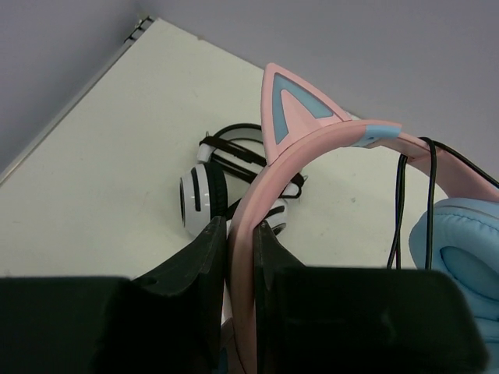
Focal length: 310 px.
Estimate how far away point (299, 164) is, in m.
0.139
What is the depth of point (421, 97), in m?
0.468
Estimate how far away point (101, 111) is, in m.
0.479
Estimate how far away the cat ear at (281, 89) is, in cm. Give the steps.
Real span ≈ 3.8 cm
Opposite edges: (268, 65), (306, 135)
Span in pixels = √((306 − 268)² + (135 − 65)²) = 80 px
Depth = focal length × real span / span in pixels = 310 × 3.8 / 80 = 14.7 cm
